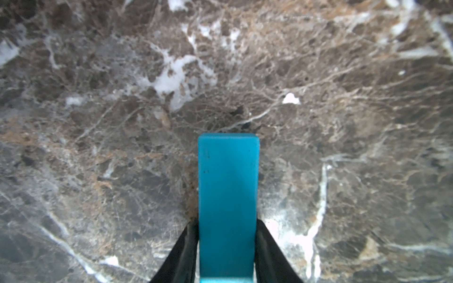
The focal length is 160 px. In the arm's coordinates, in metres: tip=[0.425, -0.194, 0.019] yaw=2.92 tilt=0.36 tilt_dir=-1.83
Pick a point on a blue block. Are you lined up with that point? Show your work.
Blue block: at (228, 186)
Going straight down, the gripper lands at: (222, 227)
Offset right in the picture: about 0.003 m
Offset up in the picture: about 0.029 m
Picture right, in the arm's axes = (cos(yaw), sin(yaw)) = (cos(2.92), sin(2.92)) = (-0.976, 0.220)
Picture up, in the arm's axes = (-sin(yaw), cos(yaw)) = (-0.220, -0.976)
Move = offset right * picture right + offset up * picture up = 0.003 * (-0.976, 0.220) + 0.029 * (-0.220, -0.976) = (-0.009, -0.028) m
Target = tip + move = (0.425, -0.194) + (-0.009, -0.028) = (0.416, -0.222) m
Distance to move = sqrt((-0.009)^2 + (-0.028)^2) = 0.029 m
Lined up (within 0.02 m)? 0.029 >= 0.02, so no
